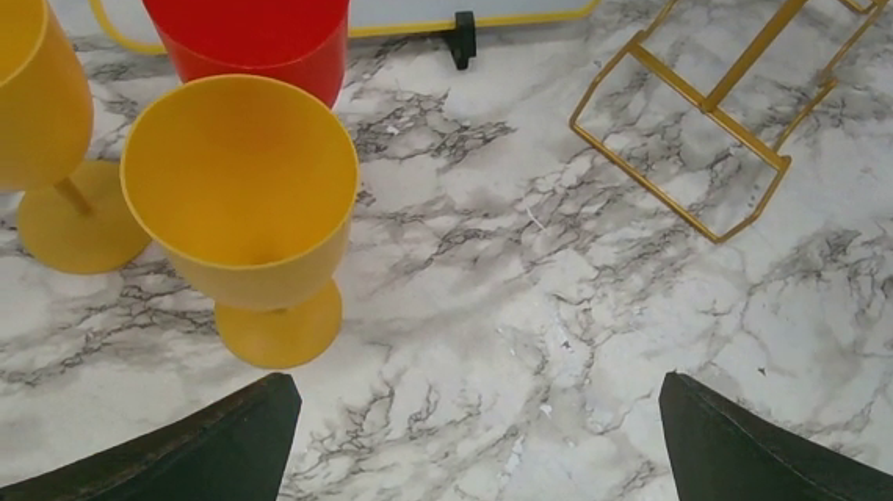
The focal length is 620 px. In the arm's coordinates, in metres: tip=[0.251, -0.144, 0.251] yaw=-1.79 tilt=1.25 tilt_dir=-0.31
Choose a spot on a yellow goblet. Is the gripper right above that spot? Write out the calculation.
Yellow goblet: at (238, 165)
Going straight down, the gripper lands at: (393, 479)
Gap right in the image ~ -0.087 m
Gap up in the image ~ 0.123 m
Image right, in the arm's axes = (cos(yaw), sin(yaw)) = (cos(-1.79), sin(-1.79)) = (-0.217, -0.976)
Image up, in the arm's axes = (-sin(yaw), cos(yaw)) = (0.976, -0.217)
Move = gap right * image right + gap up * image up = -0.087 * (-0.217, -0.976) + 0.123 * (0.976, -0.217) = (0.139, 0.058) m
Target = tip + move = (0.251, -0.144) + (0.139, 0.058) = (0.390, -0.086) m
Distance to move = sqrt(0.139**2 + 0.058**2) = 0.151 m
Lined up (within 0.02 m)? 0.151 >= 0.02, so no
